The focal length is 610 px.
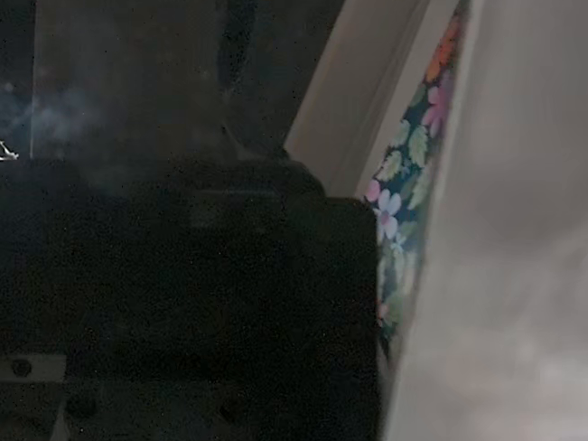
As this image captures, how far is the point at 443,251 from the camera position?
0.092 meters

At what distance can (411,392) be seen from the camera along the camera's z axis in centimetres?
9.9

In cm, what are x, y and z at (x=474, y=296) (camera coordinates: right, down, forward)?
(2.2, 0.9, 9.5)

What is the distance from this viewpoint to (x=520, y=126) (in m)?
0.087

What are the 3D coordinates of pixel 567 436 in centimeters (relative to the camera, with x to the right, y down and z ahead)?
(3.7, 3.0, 10.8)

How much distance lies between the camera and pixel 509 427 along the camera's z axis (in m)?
0.105

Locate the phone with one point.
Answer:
(123, 132)

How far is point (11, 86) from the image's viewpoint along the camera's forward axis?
0.215 ft

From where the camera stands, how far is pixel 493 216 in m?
0.091

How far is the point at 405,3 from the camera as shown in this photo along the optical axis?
7.8 centimetres

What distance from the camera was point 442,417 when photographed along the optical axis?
10.2cm
